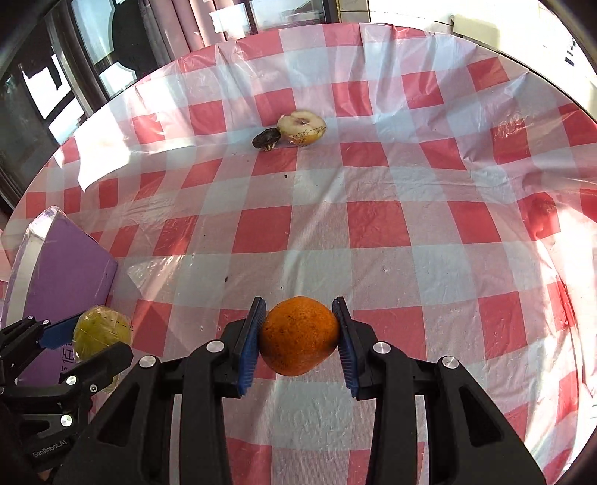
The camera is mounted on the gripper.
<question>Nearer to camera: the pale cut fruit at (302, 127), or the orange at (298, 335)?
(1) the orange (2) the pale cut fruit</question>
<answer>(1)</answer>
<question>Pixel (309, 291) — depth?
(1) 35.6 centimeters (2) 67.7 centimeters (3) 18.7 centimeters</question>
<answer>(3)</answer>
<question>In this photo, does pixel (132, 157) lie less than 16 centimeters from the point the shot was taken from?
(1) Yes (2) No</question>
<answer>(2)</answer>
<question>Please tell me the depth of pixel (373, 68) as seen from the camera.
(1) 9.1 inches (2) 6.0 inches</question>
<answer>(1)</answer>
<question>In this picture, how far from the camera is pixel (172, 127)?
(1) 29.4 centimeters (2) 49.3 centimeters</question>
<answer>(1)</answer>
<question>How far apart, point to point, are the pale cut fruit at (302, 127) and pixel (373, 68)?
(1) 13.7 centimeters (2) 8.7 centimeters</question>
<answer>(1)</answer>
